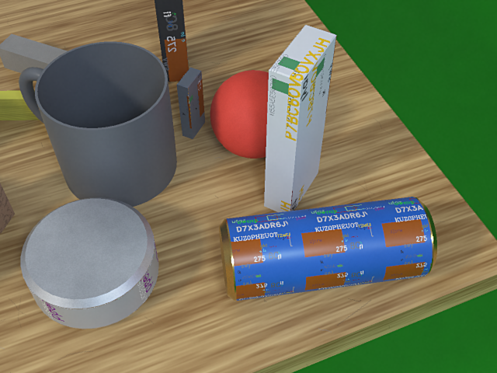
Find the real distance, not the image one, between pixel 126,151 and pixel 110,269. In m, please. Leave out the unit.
0.080
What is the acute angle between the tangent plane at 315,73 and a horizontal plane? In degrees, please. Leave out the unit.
90
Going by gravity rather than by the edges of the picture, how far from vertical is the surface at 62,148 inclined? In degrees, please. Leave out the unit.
1
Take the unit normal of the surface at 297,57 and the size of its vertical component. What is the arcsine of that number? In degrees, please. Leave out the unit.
90
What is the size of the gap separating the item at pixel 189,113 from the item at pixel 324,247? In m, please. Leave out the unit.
0.108
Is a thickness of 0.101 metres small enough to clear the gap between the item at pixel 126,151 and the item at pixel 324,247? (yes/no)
No
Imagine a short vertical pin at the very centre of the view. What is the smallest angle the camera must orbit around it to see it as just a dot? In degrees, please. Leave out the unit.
39
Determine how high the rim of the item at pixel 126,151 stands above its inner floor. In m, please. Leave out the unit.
0.081
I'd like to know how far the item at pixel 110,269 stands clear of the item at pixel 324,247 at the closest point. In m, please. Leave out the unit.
0.043
